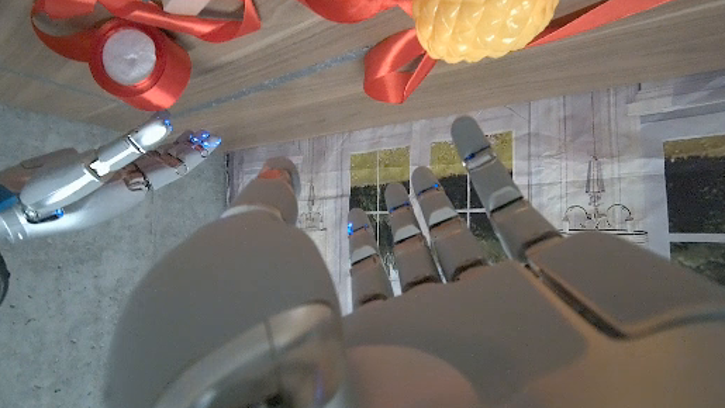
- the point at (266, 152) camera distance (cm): 89
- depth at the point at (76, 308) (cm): 72
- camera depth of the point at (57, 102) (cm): 61
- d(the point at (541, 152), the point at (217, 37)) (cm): 49
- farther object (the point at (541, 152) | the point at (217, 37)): point at (541, 152)
